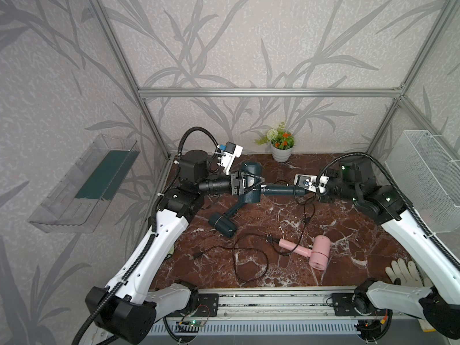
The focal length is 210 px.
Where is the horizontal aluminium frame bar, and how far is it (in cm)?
(385, 92), 96.6 cm
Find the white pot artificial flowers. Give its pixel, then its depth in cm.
(282, 142), 107.7 cm
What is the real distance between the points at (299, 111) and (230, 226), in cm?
64.9
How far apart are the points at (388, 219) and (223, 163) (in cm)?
42.1
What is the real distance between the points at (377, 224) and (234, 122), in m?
0.84
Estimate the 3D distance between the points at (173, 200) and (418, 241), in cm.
52.4
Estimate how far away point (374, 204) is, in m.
0.46
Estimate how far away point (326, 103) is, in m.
1.03
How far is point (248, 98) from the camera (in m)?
1.01
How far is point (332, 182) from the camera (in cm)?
57.9
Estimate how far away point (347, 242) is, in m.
0.90
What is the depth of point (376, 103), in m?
1.03
